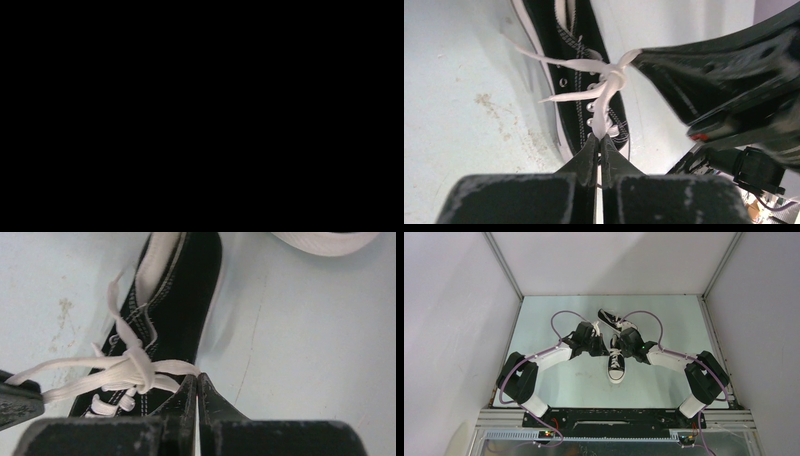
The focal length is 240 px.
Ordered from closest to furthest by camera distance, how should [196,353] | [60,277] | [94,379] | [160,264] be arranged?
[94,379], [160,264], [196,353], [60,277]

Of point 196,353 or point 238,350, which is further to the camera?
point 238,350

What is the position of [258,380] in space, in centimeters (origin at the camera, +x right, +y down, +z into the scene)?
(5.3, 3.2, 20.6)

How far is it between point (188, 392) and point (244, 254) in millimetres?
139

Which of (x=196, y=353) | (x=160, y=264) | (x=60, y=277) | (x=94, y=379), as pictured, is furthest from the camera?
(x=60, y=277)

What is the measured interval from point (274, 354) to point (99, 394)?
0.143 meters

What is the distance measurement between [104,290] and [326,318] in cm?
19.2

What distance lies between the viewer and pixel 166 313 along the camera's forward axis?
16.1 cm

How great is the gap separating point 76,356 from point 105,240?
10.3 cm

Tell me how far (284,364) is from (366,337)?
0.243 ft

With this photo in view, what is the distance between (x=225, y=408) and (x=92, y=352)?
0.157 m

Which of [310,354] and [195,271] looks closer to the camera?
[195,271]

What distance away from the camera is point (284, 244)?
0.642 feet

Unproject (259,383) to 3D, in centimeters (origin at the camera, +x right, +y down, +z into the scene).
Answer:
(5.5, 3.5, 20.6)

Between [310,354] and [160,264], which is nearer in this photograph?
[160,264]

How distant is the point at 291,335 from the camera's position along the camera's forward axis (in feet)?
0.663

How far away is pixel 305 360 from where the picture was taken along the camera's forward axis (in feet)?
0.668

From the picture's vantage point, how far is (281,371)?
0.671 ft

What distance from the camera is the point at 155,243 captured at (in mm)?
144

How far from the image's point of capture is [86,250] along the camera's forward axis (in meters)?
0.199

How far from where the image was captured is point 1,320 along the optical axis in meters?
0.205

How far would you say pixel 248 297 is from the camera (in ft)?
0.656

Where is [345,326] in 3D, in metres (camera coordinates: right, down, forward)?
(0.127, -0.015, 0.200)
